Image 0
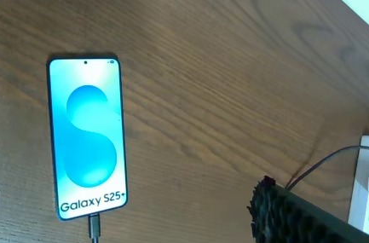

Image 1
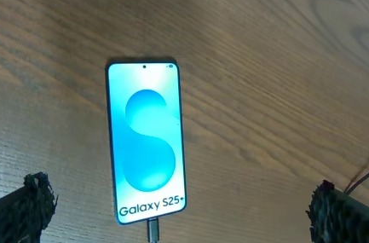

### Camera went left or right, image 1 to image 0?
Right.

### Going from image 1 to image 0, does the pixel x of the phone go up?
No.

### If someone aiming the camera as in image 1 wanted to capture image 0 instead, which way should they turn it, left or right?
Right.

